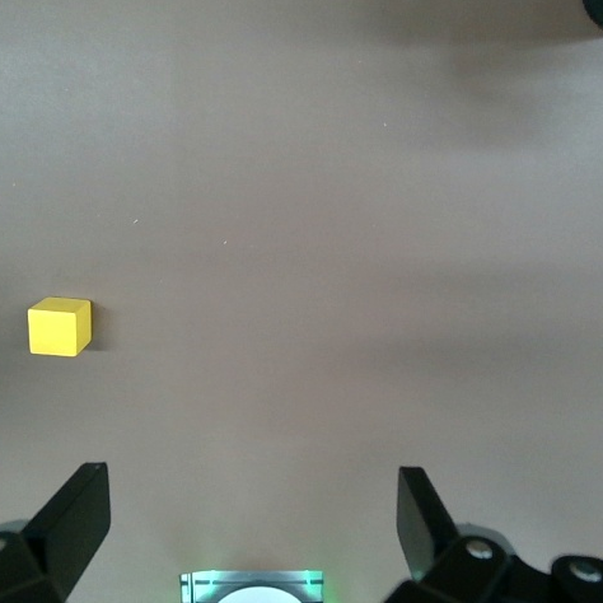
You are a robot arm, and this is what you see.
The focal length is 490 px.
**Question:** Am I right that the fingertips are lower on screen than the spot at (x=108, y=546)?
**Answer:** no

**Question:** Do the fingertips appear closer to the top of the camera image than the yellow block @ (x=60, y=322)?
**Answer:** no

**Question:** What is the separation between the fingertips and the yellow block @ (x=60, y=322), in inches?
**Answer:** 16.3

